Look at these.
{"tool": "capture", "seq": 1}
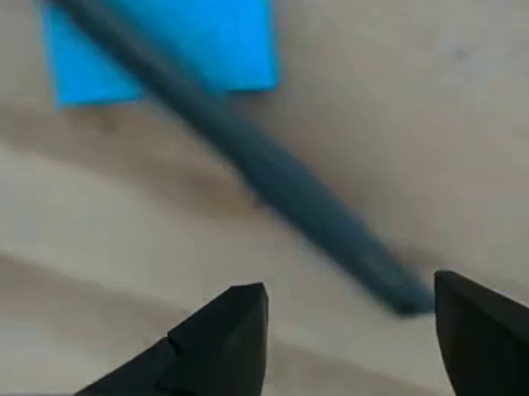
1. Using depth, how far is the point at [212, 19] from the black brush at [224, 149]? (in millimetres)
approximately 34 millimeters
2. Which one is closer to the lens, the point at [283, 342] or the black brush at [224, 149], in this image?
the black brush at [224, 149]
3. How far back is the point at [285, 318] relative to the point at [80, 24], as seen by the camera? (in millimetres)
approximately 39 millimeters
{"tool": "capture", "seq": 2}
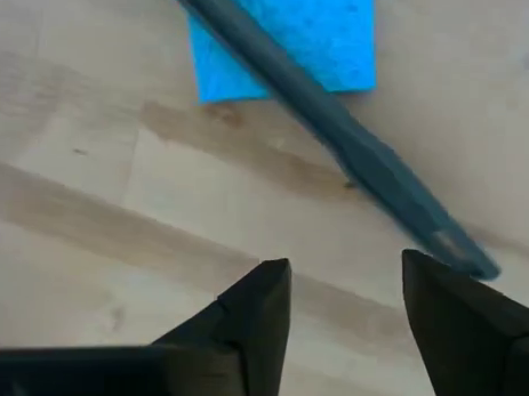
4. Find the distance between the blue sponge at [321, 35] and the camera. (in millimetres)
approximately 113 millimeters
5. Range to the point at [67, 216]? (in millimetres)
approximately 168 millimeters
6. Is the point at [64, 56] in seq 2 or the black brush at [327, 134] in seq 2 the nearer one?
the black brush at [327, 134] in seq 2
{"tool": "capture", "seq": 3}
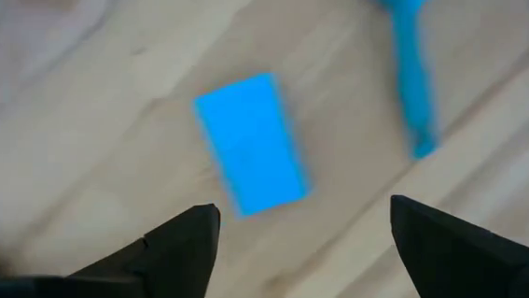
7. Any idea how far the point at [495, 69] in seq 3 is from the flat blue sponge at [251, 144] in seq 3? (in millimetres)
approximately 208 millimeters
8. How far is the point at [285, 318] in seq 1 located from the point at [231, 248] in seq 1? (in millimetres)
approximately 30 millimeters
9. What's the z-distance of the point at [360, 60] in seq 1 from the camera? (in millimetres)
approximately 140 millimeters
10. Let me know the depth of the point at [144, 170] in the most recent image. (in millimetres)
approximately 254 millimeters
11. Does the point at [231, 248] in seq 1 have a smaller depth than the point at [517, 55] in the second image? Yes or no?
no
